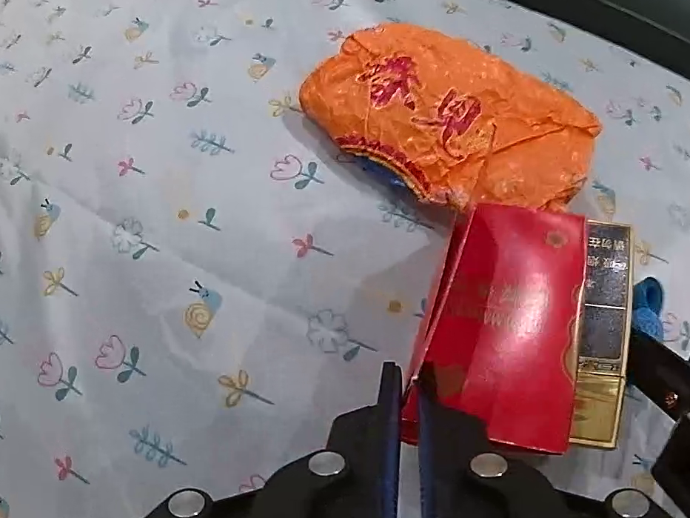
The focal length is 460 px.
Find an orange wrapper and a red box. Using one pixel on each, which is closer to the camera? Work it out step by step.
Orange wrapper: at (450, 117), depth ~ 18.9 cm
Red box: at (500, 331), depth ~ 14.4 cm
Compare the depths: 14.4 < 18.9
Answer: red box
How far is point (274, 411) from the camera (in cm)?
15.3
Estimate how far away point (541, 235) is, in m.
0.16
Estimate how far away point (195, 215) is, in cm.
18.0
